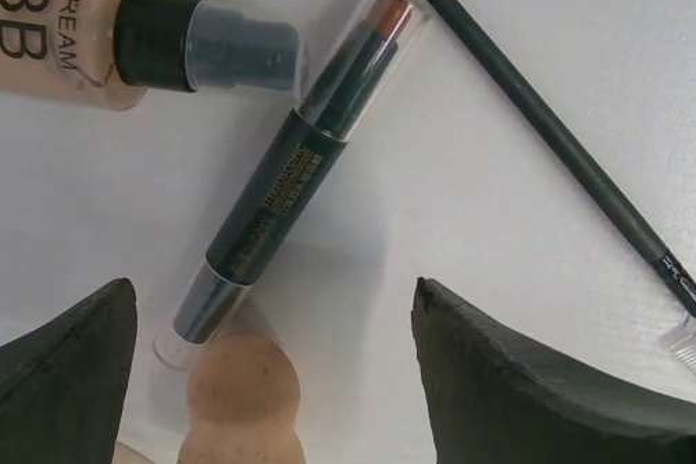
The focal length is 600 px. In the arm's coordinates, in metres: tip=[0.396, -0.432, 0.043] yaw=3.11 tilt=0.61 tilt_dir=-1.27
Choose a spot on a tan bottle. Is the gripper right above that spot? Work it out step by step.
Tan bottle: pixel (40, 20)
Going straight down, the gripper lands at: (293, 255)
Error right in the image ≈ -0.048 m
Error up in the image ≈ 0.065 m
Image right, in the arm's axes = (cos(yaw), sin(yaw)) = (cos(3.11), sin(3.11)) = (-1.000, 0.032)
Image up, in the arm's axes = (-sin(yaw), cos(yaw)) = (-0.032, -1.000)
Move = error right · image right + error up · image up = -0.048 · (-1.000, 0.032) + 0.065 · (-0.032, -1.000) = (0.046, -0.067) m
Goal = tip + move = (0.396, -0.432) + (0.046, -0.067) = (0.442, -0.499) m
Distance to move = √(0.046² + (-0.067)²) = 0.081 m
Lined up (within 0.02 m)? 0.081 ≥ 0.02, so no
